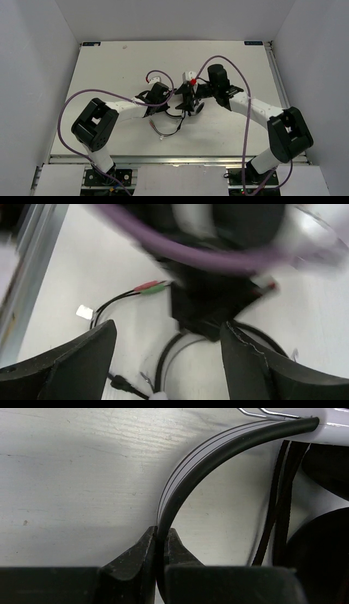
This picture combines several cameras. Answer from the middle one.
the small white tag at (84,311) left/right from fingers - left 0.113 meters
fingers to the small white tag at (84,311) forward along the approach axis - 0.105 meters
